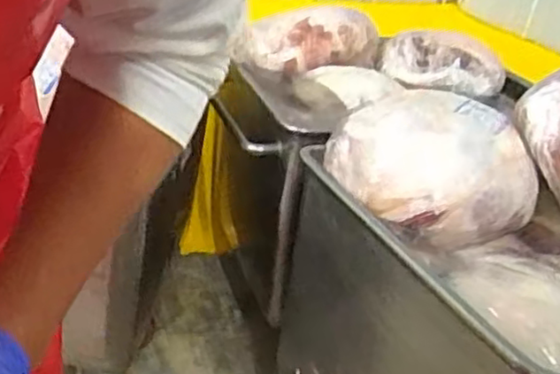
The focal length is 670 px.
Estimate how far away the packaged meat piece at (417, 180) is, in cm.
100.7
